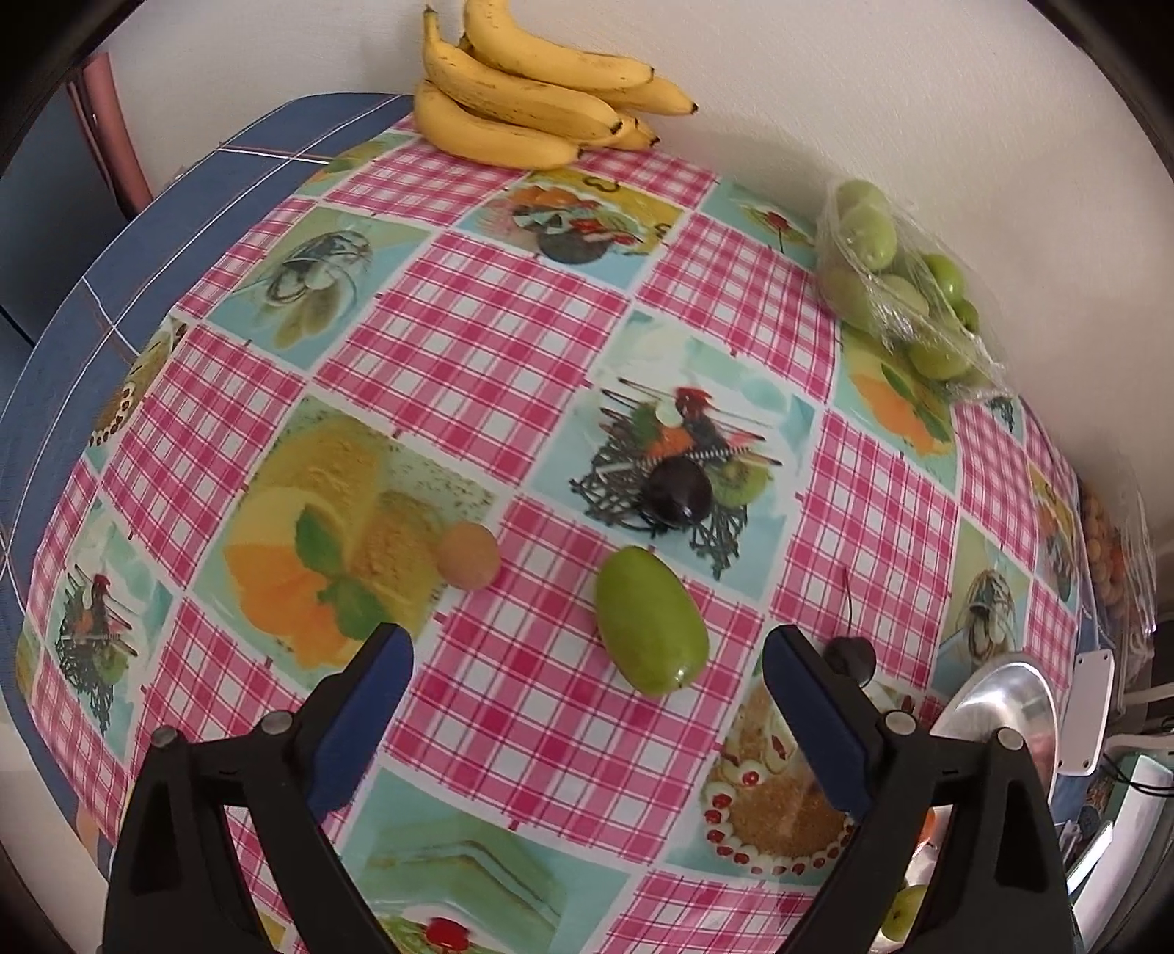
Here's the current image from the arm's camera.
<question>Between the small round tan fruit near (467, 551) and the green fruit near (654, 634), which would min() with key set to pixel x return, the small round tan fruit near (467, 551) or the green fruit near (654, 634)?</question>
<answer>the small round tan fruit</answer>
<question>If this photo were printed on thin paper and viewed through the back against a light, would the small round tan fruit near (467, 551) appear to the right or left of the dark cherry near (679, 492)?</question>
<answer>right</answer>
